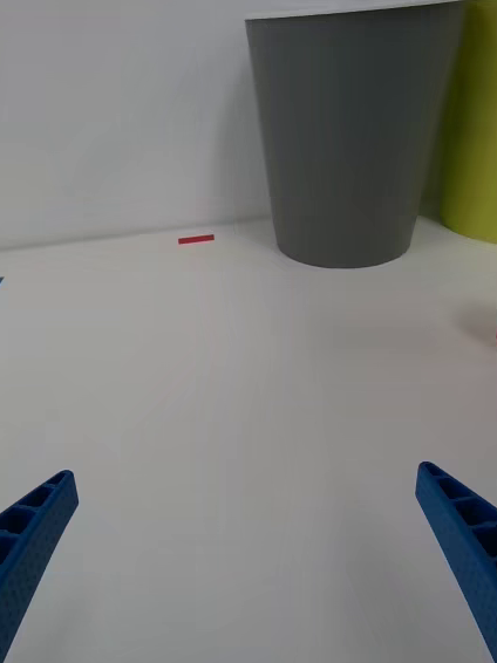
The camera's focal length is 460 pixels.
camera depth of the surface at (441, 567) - 22.1 centimeters
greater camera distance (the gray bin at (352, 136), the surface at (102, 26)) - the surface at (102, 26)
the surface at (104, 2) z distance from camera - 48.1 centimeters
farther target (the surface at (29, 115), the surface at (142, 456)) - the surface at (29, 115)
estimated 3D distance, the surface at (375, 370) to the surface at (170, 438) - 16.1 centimeters
